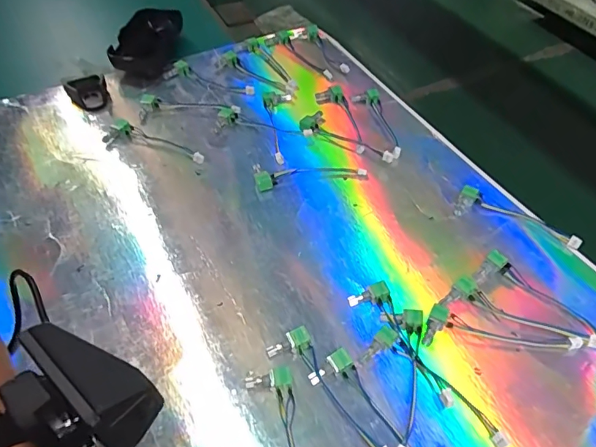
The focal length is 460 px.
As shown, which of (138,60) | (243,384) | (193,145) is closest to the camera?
(243,384)

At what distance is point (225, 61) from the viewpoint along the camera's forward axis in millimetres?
480

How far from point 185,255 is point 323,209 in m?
0.11

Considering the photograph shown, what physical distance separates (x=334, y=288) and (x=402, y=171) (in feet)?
0.45

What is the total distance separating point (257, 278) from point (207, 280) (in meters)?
0.04

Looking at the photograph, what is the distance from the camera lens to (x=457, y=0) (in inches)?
26.06

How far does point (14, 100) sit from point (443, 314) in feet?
1.40

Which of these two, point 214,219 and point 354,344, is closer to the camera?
point 354,344

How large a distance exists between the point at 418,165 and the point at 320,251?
0.414 feet

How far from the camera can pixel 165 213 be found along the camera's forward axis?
36.7 cm

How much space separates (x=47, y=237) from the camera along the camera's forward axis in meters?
0.35

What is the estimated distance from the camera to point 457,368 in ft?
0.91

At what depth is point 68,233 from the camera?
354mm

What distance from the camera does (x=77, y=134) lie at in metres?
0.42

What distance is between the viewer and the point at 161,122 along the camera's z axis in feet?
1.44

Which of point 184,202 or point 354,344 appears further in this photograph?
point 184,202

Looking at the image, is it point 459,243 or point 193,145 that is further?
point 193,145

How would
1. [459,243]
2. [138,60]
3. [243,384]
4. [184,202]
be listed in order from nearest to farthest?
1. [243,384]
2. [459,243]
3. [184,202]
4. [138,60]

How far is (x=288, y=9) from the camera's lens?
57.2 centimetres

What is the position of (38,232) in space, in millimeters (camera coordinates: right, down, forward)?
(-195, 7, 354)

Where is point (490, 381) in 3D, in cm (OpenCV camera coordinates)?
(11.5, 9.5, 27.2)

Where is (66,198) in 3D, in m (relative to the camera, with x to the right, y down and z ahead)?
(-0.184, -0.020, 0.374)

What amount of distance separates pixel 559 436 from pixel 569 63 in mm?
450
